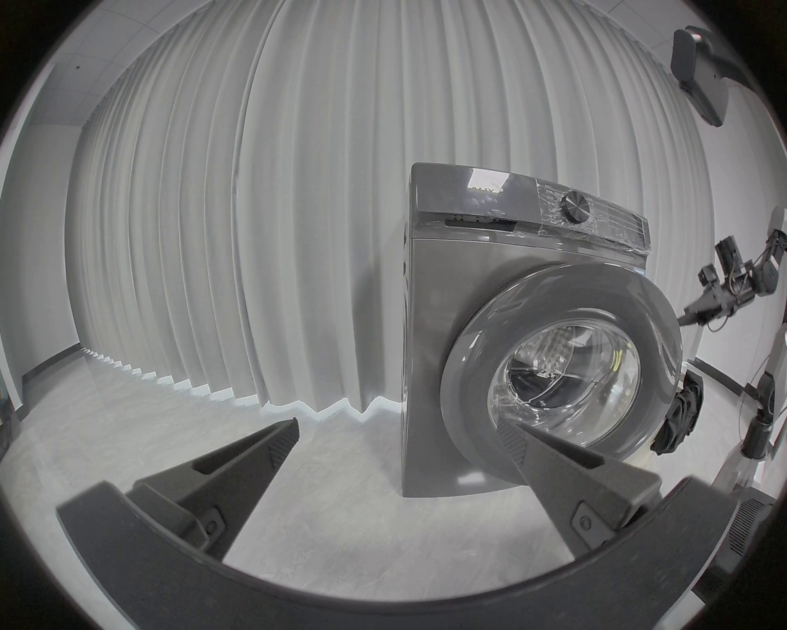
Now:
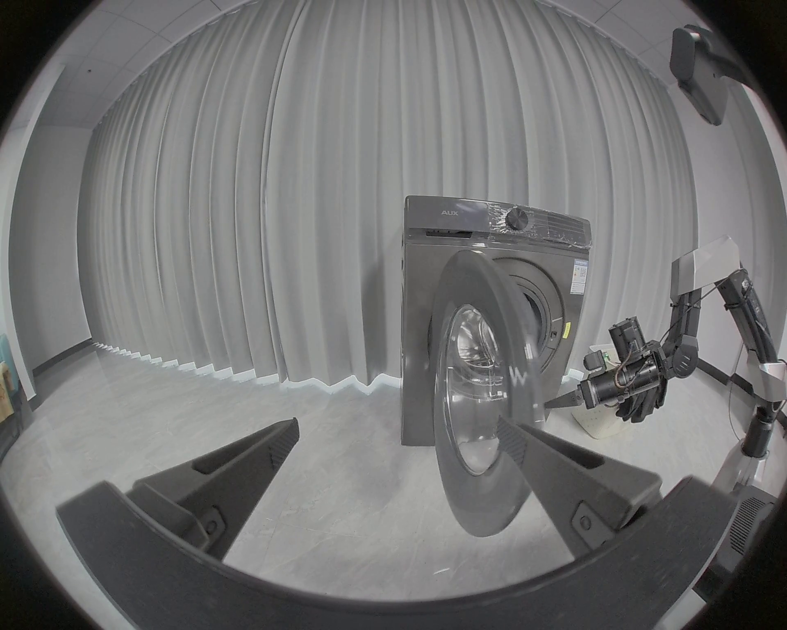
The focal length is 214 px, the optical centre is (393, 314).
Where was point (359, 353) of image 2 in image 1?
[351, 373]
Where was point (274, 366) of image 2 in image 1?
[253, 386]
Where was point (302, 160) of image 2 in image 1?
[281, 140]
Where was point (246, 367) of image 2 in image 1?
[223, 385]
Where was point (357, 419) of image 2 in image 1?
[348, 458]
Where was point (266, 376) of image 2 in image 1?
[244, 397]
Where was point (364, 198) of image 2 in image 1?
[355, 183]
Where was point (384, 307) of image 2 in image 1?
[382, 320]
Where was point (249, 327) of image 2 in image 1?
[223, 341]
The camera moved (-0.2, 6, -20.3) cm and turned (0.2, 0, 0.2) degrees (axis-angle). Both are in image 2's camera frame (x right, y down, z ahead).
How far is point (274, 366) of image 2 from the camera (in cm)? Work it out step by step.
Match in image 1: (253, 386)
Lens distortion: too large to triangulate
Depth by eye: about 110.9 cm
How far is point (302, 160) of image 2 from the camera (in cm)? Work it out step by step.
Match in image 1: (281, 140)
Lens distortion: too large to triangulate
Depth by eye: about 80.7 cm
